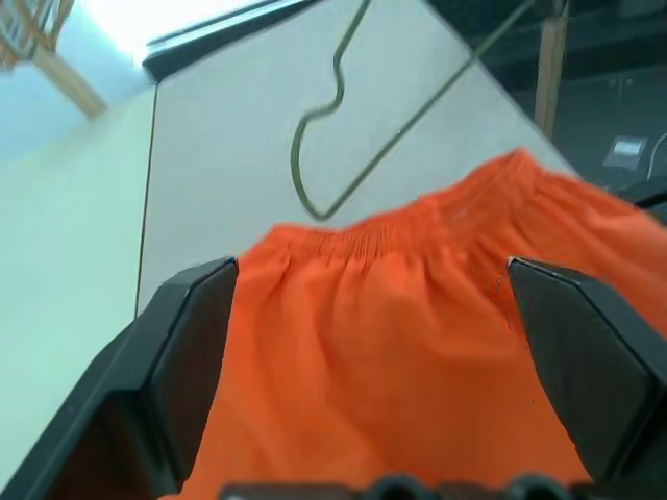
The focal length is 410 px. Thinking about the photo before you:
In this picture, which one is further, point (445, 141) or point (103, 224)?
point (103, 224)

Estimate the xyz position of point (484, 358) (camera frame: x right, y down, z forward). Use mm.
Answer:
(85, 60, 226)

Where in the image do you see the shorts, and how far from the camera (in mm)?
[417,343], 247 mm

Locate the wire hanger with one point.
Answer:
[296, 157]

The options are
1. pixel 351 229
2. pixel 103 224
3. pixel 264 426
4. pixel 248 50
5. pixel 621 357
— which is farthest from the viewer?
pixel 248 50

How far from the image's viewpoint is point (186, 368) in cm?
7.1

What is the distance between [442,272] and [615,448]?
20.4cm

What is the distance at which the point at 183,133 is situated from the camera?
1.721 ft

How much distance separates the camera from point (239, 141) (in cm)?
47.4

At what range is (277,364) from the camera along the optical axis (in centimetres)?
27.0

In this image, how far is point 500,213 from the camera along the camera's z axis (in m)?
0.281

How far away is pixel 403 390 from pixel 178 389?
0.635 feet

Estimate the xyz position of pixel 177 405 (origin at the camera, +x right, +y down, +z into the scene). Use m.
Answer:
(-0.026, 0.026, 0.069)

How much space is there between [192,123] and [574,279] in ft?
1.757

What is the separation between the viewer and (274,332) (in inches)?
11.18

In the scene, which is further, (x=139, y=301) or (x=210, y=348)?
(x=139, y=301)

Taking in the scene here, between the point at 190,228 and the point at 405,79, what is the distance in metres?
0.272

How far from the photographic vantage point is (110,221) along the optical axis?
0.475 m

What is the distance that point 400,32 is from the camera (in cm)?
47.5
